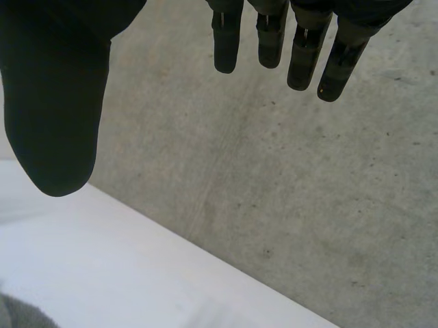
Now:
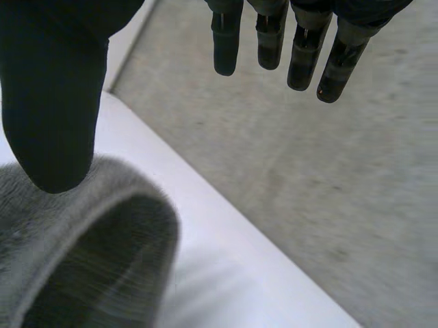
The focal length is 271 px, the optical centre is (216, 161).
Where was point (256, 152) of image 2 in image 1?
[190, 191]
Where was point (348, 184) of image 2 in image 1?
[260, 201]
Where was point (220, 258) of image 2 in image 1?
[180, 285]
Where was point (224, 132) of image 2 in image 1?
[160, 179]
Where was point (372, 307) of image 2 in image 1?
[295, 284]
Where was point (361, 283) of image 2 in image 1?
[285, 269]
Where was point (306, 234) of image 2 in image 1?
[240, 244]
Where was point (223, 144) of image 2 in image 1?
[162, 189]
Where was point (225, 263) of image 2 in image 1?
[185, 287]
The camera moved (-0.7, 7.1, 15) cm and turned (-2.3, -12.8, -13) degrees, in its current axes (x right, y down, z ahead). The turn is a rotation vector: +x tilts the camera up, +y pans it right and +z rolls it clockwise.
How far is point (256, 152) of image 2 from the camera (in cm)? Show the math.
In image 1: (190, 191)
Lens distortion: small
With the camera's turn undone = (190, 191) rotated by (2.3, 12.8, 13) degrees = (245, 180)
Shift in y = 180 − 152 = 28 px
Pixels from centre = 180 − 161 = 19 px
Depth = (focal length × move down − pixels from centre × move ahead) / shift = (271 × 7.1 − 19 × 15) / 28 = (1924.1 − 285) / 28 = 1639.1 / 28 = 58.5 cm
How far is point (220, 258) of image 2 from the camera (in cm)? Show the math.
In image 1: (180, 285)
Lens distortion: small
With the camera's turn undone = (180, 285) rotated by (2.3, 12.8, 13) degrees = (215, 266)
Shift in y = 266 − 258 = 8 px, too small to triangulate
Depth ≈ 38.7 cm
